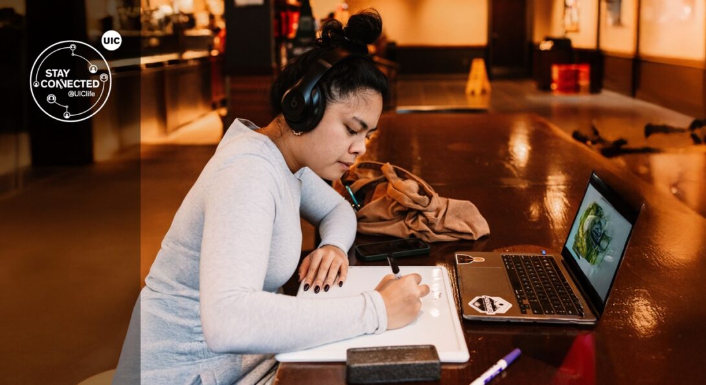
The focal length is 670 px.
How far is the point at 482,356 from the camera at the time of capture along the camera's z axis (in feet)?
3.32

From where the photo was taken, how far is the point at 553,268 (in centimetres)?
138

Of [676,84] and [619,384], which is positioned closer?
[619,384]

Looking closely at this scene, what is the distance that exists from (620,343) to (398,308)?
36cm

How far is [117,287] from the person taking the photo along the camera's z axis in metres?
3.34

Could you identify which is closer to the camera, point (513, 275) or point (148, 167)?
point (513, 275)

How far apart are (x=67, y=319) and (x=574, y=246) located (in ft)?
7.98

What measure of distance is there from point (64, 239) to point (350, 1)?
296cm

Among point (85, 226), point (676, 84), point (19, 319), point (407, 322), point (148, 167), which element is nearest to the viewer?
point (407, 322)

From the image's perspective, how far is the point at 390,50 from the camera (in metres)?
15.3

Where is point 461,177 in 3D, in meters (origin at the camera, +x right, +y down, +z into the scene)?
(0.40, -0.06, 2.48)

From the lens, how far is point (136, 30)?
293 inches

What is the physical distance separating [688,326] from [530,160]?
1.69 meters

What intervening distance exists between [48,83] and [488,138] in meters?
4.26

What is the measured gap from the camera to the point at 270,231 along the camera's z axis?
1109 millimetres

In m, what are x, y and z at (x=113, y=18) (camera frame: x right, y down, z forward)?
(-2.46, -1.78, 6.84)

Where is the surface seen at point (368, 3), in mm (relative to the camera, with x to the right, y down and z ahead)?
(386, -4600, 16250)

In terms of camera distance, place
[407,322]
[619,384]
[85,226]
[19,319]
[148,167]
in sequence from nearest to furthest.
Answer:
[619,384], [407,322], [19,319], [85,226], [148,167]

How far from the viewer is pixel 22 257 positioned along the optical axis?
3.86m

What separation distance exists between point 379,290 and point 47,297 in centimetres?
263

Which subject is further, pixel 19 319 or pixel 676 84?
pixel 676 84

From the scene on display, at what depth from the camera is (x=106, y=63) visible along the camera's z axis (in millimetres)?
6672

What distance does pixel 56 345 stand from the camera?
2.77m
